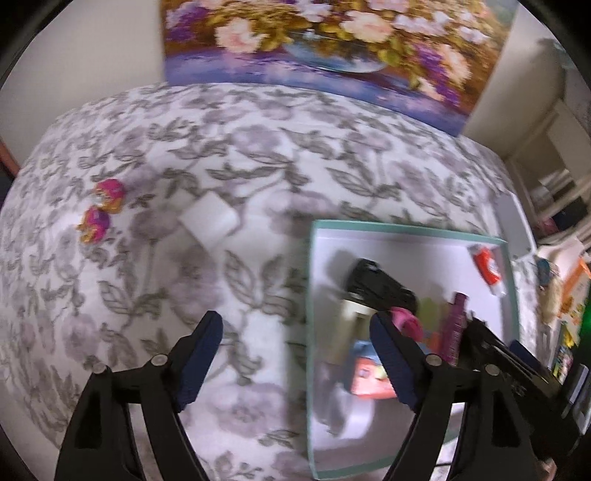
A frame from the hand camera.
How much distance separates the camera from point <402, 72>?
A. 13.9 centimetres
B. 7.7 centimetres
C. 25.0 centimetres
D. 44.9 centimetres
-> C
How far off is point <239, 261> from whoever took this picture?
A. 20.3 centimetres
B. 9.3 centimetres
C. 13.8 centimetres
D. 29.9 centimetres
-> A
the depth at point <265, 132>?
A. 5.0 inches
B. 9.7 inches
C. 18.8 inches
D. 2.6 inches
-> B
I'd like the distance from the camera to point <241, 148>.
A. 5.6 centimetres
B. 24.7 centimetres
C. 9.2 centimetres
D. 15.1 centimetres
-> B
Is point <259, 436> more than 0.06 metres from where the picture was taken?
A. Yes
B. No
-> A
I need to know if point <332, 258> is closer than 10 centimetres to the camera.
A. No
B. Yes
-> A
